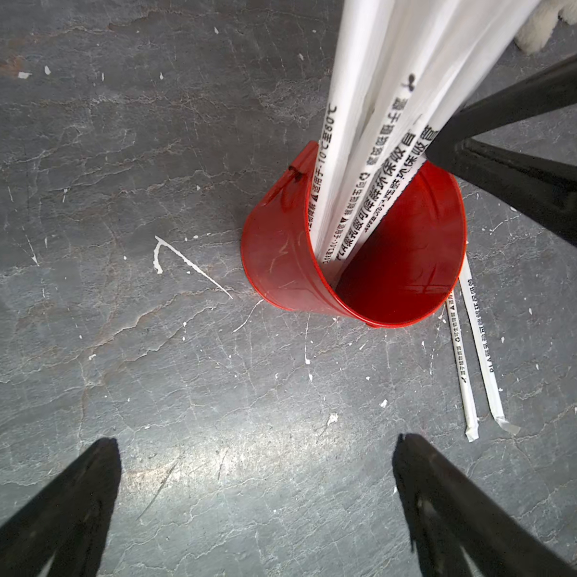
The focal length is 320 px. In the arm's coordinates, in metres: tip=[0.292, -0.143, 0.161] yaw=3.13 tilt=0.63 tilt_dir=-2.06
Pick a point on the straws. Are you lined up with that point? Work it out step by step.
Straws: at (387, 100)
Going straight down, the gripper lands at: (193, 368)
Error right in the image ≈ 0.039 m
Error up in the image ≈ 0.103 m
Image right, in the arm's axes = (cos(yaw), sin(yaw)) = (cos(3.13), sin(3.13)) = (-1.000, 0.012)
Image up, in the arm's axes = (-sin(yaw), cos(yaw)) = (-0.012, -1.000)
Move = error right × image right + error up × image up = 0.039 × (-1.000, 0.012) + 0.103 × (-0.012, -1.000) = (-0.040, -0.103) m
New position = tip + move = (0.292, -0.143) + (-0.040, -0.103) = (0.252, -0.246) m
Distance to move = √((-0.040)² + (-0.103)²) = 0.110 m
Lined up (within 0.02 m)? 0.110 ≥ 0.02, so no
